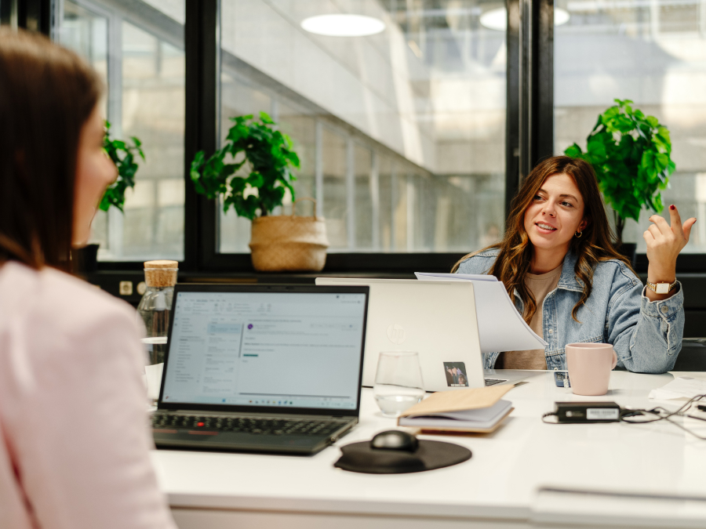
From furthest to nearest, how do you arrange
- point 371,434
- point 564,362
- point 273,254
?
point 273,254, point 564,362, point 371,434

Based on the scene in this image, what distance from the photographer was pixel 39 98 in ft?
1.87

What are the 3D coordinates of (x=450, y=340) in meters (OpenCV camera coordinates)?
(0.20, 0.16, 1.31)

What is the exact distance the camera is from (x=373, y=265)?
3.07 metres

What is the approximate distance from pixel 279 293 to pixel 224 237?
2.18 m

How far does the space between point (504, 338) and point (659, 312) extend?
0.45 m

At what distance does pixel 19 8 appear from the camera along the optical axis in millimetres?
3344

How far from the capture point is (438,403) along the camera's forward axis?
1.09 metres

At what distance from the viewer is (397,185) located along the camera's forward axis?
3.10 m

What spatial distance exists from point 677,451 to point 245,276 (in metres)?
2.09

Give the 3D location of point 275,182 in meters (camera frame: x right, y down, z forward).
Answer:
(-0.36, -0.38, 2.93)

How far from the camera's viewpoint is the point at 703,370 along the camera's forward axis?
1826 millimetres

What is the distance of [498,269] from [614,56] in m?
1.42

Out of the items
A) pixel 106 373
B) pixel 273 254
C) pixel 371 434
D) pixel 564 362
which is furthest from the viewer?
pixel 273 254

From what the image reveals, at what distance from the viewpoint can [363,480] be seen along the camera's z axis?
830 millimetres

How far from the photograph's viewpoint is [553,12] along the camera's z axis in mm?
2887

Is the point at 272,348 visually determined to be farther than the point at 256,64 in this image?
No

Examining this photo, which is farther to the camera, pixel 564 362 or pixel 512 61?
pixel 512 61

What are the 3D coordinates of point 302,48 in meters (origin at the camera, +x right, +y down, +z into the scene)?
(-0.25, -1.09, 3.18)

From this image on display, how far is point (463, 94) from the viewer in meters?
3.01

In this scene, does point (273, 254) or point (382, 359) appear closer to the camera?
point (382, 359)

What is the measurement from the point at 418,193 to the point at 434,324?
183 centimetres

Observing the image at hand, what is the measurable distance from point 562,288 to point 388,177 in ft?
4.43
